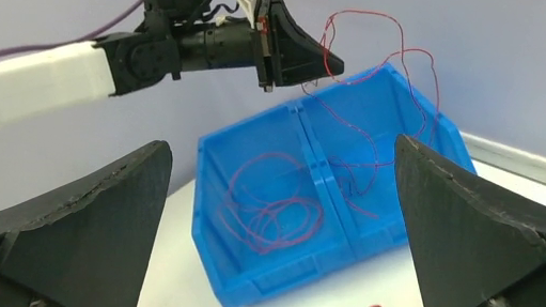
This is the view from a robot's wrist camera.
- Would the blue bin at (245, 277) go between two walls 3 in apart? True or false?
- False
